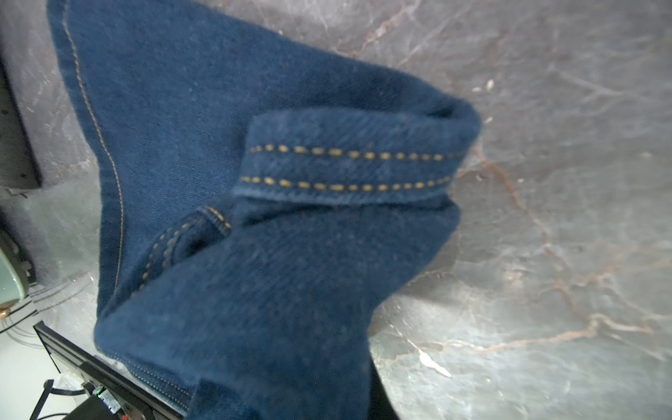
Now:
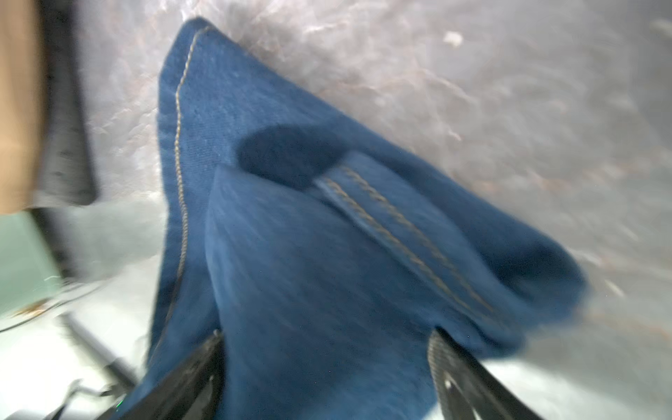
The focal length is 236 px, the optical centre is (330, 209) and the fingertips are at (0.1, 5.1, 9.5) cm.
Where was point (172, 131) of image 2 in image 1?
[76, 84]
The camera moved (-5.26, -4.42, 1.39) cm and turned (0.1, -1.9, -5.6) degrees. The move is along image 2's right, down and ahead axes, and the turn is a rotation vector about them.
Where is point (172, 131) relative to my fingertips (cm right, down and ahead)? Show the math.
Same point in image 1: (76, 84)
Lens distortion: small
Corrected for the turn = (76, 84) rotated by (-0.1, 1.9, 5.6) degrees = (105, 66)
Parallax in x = 105 − 172 = -67 px
Pixels from centre = 105 − 330 = -225 px
Depth = (focal length × move right − pixels from centre × move ahead) / parallax = (236 × (-5.26) − (-225) × 1.39) / (-67) = (-1241.36 − (-312.75)) / (-67) = -928.61 / (-67) = 13.9 cm
Right of the camera ≈ -9.4 cm
Down from the camera ≈ -4.3 cm
Offset = (right, down, depth) − fingertips = (-9.4, -4.3, 13.9) − (0.1, 5.1, 9.5) = (-9.5, -9.4, 4.4) cm
Between the fingers? no
